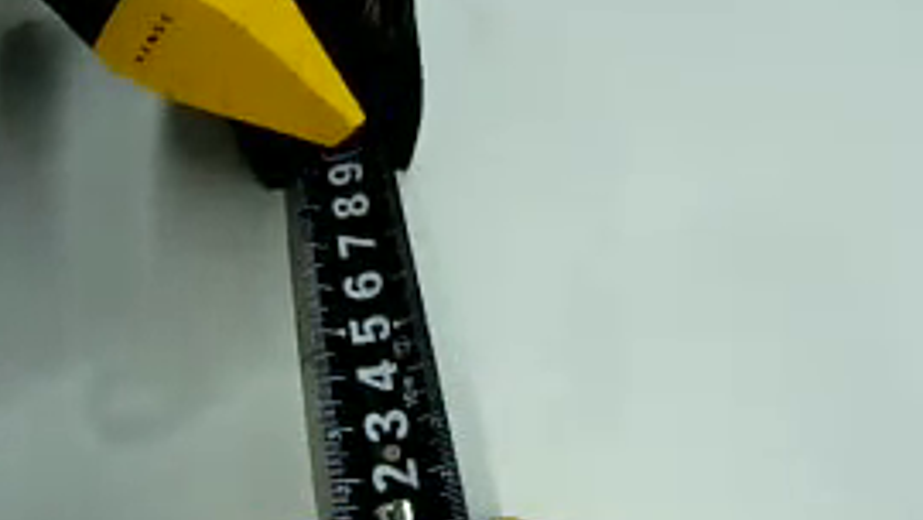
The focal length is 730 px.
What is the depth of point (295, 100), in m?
0.130
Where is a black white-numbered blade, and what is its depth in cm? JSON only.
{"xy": [381, 425], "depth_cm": 11.5}
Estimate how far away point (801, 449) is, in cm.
13.1
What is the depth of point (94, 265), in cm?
16.5
